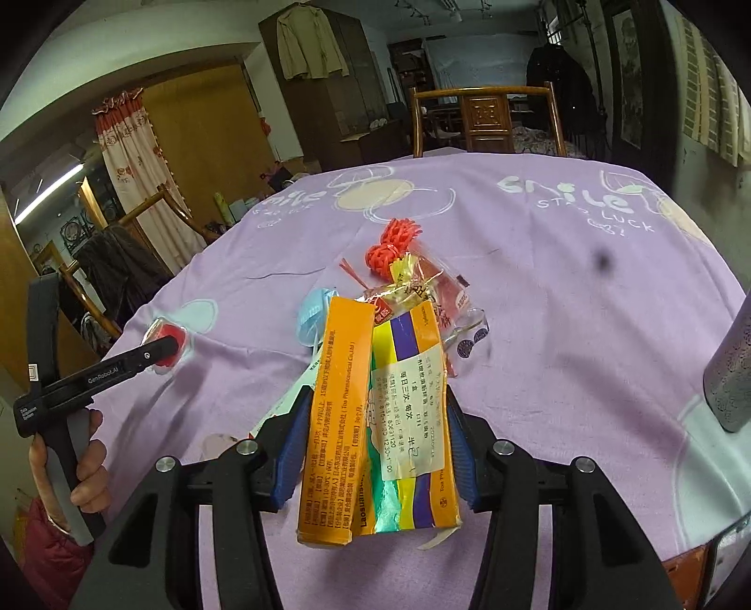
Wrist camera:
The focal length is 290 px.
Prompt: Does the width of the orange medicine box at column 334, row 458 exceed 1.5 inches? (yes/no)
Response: No

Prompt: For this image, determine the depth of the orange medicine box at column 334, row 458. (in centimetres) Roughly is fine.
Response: 9 centimetres

